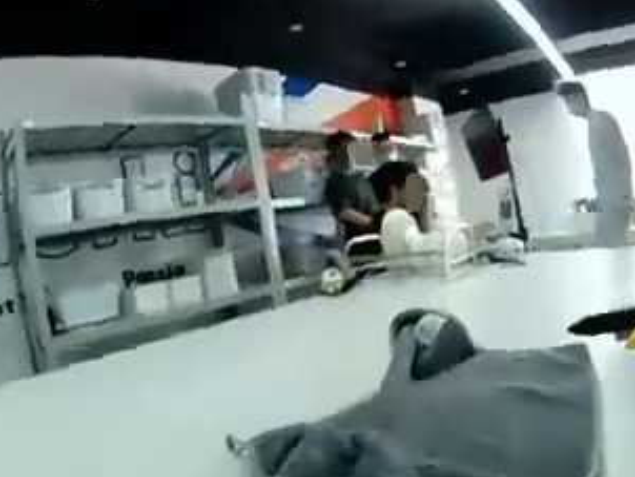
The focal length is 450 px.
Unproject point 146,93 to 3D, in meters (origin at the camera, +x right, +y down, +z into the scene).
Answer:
(-1.246, -1.146, 3.098)

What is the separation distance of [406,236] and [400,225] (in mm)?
47

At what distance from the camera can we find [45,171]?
2447 mm

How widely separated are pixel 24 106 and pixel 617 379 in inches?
125.09

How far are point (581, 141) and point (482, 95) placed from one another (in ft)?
5.049

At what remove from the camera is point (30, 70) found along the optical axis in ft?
8.023

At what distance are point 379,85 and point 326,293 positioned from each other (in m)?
4.070

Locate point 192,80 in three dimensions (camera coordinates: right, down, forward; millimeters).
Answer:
(-976, -1333, 3433)

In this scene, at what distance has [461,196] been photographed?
5.703 m

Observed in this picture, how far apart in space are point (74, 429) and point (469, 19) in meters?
4.722

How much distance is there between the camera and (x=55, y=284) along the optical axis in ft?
7.924

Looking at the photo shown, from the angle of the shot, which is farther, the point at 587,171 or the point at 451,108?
the point at 451,108

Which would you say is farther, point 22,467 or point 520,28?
point 520,28

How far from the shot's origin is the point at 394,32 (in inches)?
156.79

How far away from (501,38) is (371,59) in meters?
1.636

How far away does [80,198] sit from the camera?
7.398ft

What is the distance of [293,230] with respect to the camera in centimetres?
380.6

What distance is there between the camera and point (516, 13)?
10.676ft

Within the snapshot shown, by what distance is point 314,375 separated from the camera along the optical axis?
2.099ft

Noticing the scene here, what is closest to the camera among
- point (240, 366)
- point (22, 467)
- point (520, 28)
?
point (22, 467)

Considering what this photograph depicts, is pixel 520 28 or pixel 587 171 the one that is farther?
pixel 587 171

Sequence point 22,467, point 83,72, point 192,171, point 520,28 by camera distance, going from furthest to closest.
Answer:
point 520,28, point 192,171, point 83,72, point 22,467

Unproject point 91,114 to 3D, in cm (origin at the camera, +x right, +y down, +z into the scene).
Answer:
(-152.5, -92.6, 275.6)
